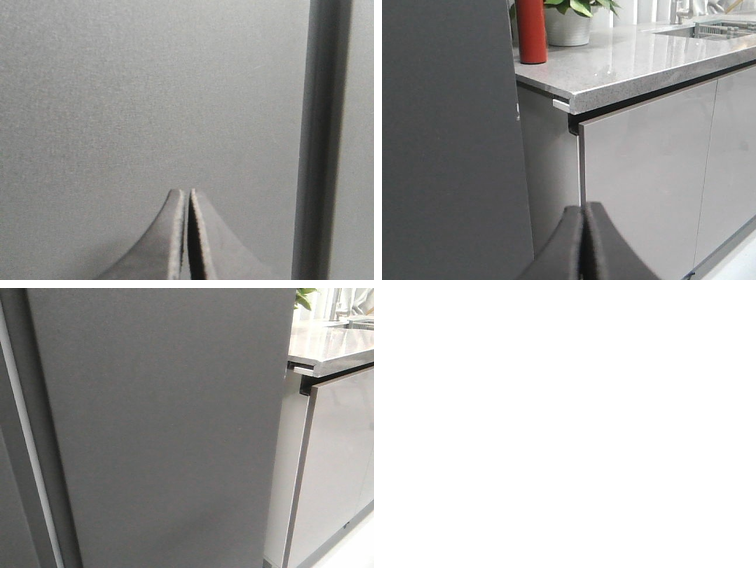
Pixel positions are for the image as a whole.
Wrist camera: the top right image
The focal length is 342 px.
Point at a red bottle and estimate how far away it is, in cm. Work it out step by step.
Position in the image: (530, 16)
Endpoints: (517, 18), (544, 16)
Size in the image = sqrt((544 - 517)^2 + (18 - 16)^2) = 27 px
Physical size: about 6.6 cm
Distance = focal length * physical size / size in the image = 342 * 6.6 / 27 = 83.6 cm
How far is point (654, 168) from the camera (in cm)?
90.5
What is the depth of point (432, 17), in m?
0.43
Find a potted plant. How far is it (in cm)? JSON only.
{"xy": [570, 3], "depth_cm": 96.1}
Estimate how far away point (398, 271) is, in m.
0.48
